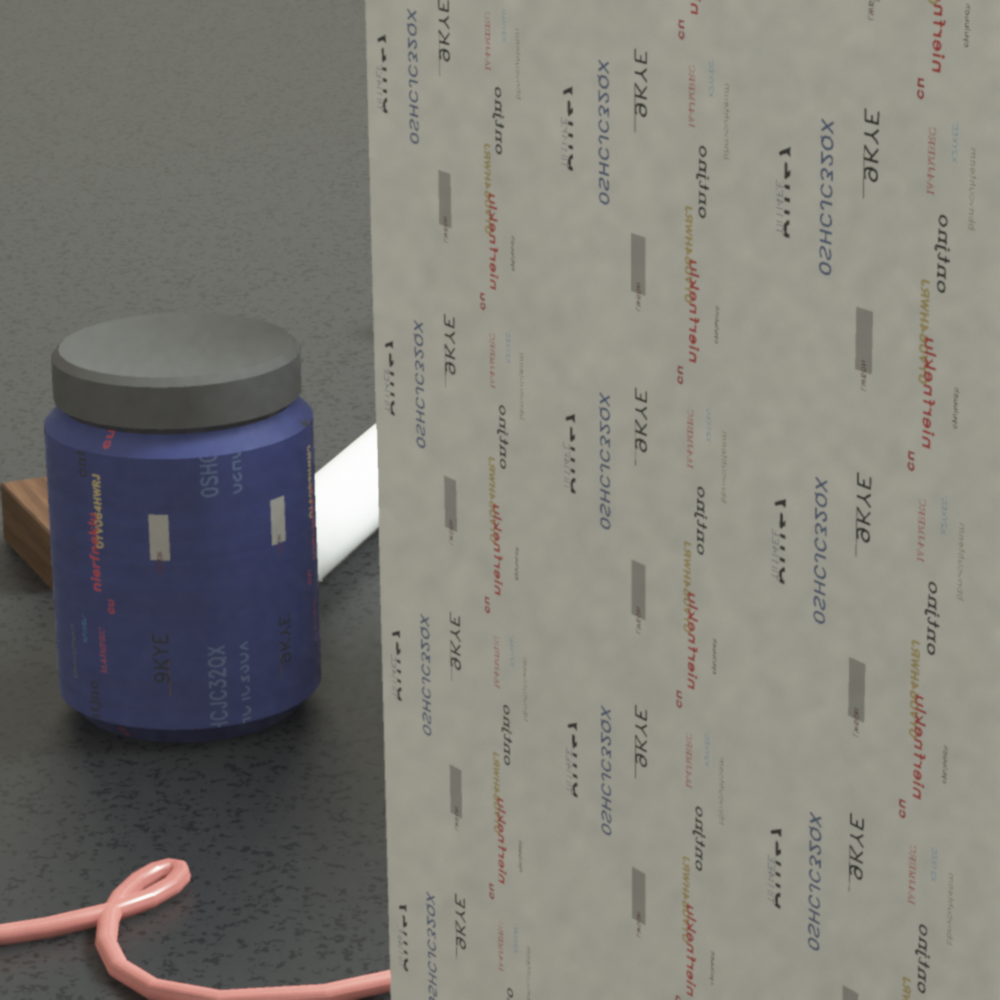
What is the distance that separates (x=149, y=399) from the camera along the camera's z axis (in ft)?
2.88

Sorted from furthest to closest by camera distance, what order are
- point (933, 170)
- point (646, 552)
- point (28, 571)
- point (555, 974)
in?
point (28, 571)
point (555, 974)
point (646, 552)
point (933, 170)

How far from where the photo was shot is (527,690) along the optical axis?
0.67 meters

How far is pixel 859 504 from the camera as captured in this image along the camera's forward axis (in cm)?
57.2

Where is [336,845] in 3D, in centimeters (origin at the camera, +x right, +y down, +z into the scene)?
(-4.0, 8.4, 84.9)

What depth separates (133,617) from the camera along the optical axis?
2.940ft

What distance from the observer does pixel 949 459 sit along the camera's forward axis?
551 millimetres

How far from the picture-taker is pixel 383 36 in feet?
2.18

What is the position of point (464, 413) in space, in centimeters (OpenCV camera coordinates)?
(-0.7, -1.6, 66.6)

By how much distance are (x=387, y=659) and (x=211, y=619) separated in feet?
0.64

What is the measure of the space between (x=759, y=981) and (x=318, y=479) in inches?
17.15

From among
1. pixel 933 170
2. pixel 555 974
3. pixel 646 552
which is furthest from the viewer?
pixel 555 974

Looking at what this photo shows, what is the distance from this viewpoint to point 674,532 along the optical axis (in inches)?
24.29

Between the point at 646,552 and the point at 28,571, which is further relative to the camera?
the point at 28,571

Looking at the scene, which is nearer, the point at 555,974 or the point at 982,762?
the point at 982,762

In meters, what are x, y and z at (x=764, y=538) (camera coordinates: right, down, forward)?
(0.045, 0.007, 0.595)

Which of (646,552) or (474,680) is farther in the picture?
(474,680)

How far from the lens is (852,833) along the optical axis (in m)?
0.59

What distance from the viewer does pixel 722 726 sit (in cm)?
61.6

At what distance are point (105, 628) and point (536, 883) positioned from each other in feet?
0.82

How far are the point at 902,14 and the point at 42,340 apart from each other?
2.525 ft

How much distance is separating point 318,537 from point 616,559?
378 millimetres

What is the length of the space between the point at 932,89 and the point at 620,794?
0.17 meters
